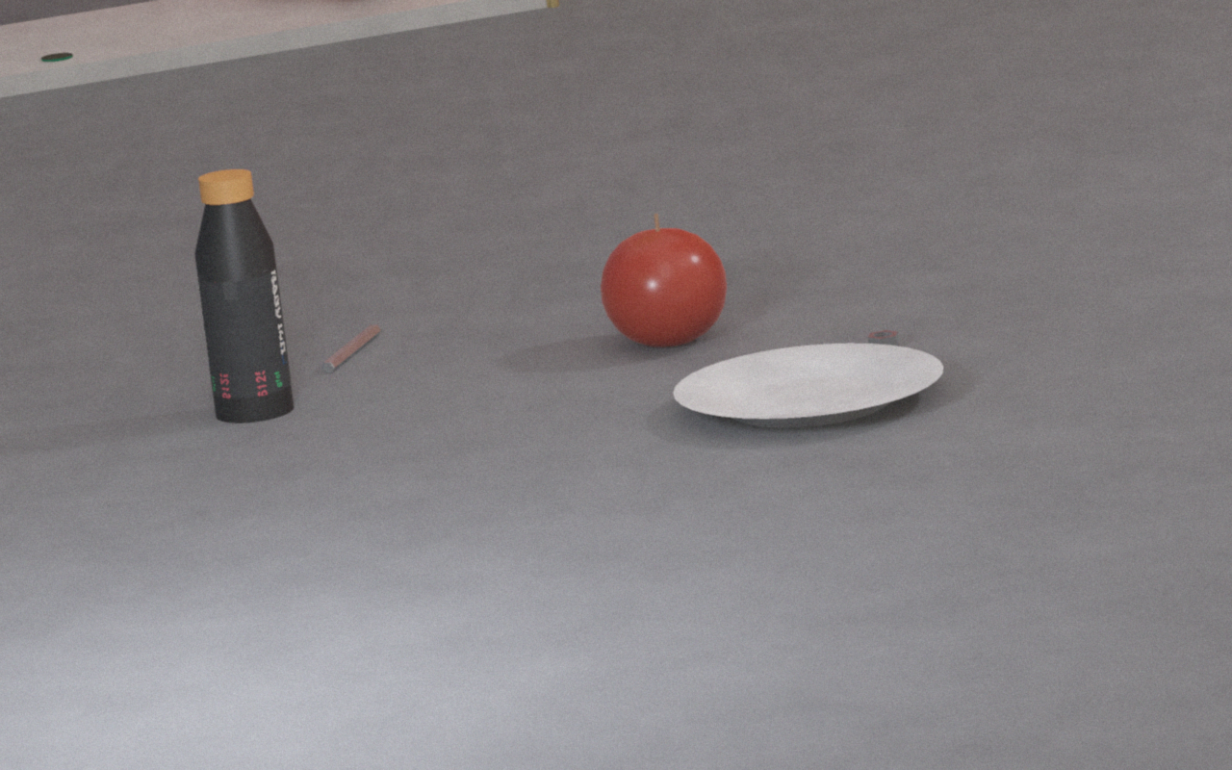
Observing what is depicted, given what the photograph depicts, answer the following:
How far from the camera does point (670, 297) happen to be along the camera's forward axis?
2.886 metres

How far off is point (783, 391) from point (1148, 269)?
12.01 inches

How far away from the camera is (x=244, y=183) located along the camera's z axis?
283.4 centimetres

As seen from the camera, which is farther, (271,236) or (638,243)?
(271,236)

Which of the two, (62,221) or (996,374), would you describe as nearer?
(996,374)

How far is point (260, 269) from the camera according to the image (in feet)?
9.314

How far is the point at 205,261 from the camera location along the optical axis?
111.73 inches

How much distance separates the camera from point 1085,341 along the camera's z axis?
2838 millimetres

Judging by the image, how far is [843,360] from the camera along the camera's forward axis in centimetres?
281.3

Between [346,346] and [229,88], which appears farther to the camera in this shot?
[229,88]

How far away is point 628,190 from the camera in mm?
3331

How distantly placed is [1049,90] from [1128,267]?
20.45 inches

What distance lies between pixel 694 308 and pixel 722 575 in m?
0.433

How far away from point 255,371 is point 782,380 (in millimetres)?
300

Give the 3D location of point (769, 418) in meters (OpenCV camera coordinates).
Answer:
(0.083, 0.018, 2.698)

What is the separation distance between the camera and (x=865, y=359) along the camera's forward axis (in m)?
2.808

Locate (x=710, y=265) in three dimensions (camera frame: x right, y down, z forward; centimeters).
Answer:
(5.5, -6.9, 290.1)
